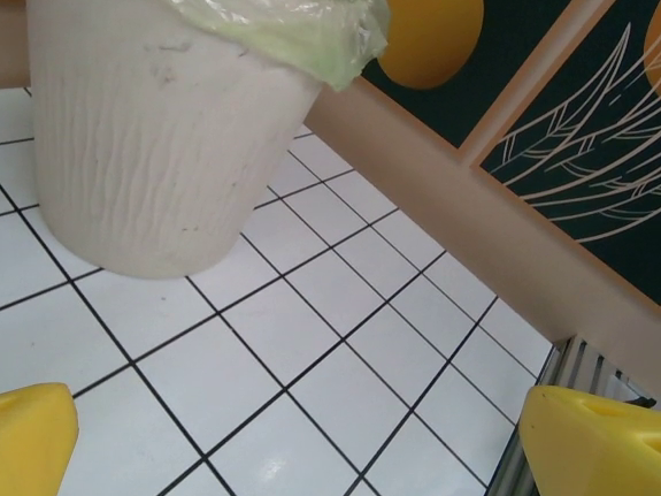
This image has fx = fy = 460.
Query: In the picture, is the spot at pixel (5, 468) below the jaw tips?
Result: Yes
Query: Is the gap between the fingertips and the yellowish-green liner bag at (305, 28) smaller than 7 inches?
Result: No
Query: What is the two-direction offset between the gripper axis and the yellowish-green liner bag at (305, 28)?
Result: 0.2 inches right, then 2.6 inches up
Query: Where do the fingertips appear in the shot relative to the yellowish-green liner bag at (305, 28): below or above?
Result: Below
